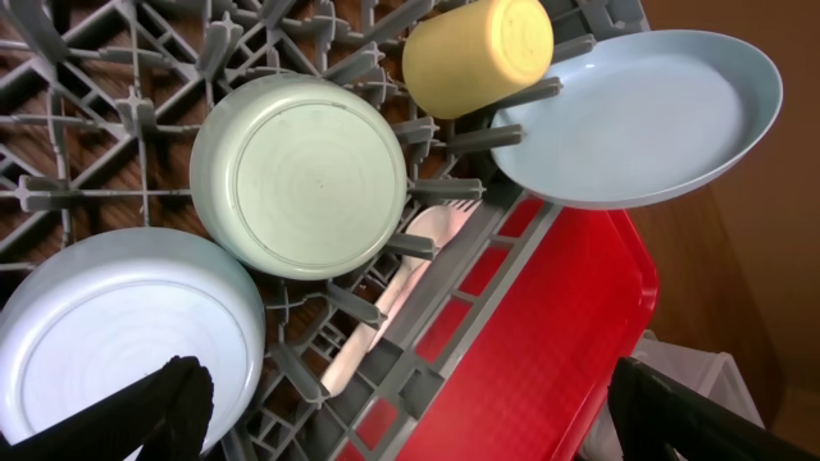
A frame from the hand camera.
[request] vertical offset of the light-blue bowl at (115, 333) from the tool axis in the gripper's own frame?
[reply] down by 1.5 in
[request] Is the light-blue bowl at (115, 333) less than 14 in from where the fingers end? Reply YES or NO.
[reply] YES
